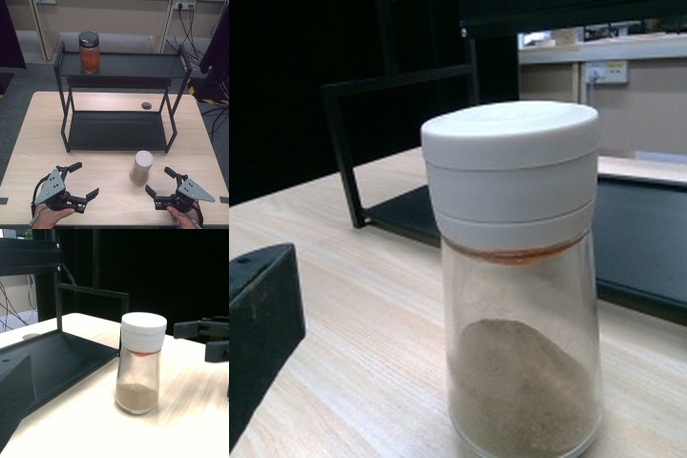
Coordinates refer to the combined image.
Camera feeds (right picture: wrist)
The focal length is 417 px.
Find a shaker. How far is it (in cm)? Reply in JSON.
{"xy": [518, 277], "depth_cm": 13.7}
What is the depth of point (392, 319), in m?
0.29
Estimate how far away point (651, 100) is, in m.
1.53
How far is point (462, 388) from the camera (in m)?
0.17
